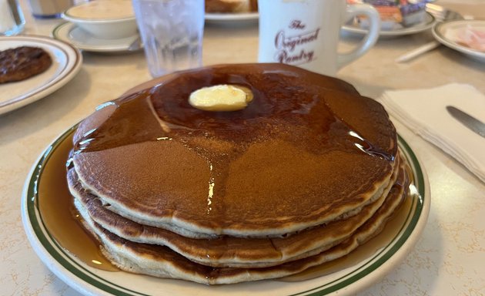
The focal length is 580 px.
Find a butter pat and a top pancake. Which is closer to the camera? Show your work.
Butter pat: pixel (221, 98), depth ≈ 40.2 cm
Top pancake: pixel (237, 152), depth ≈ 35.7 cm
Comparison: 35.7 < 40.2
Answer: top pancake
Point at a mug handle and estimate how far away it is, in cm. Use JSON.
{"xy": [369, 35], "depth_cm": 53.6}
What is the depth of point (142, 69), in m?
0.633
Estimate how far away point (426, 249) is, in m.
0.389
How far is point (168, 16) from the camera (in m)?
0.578
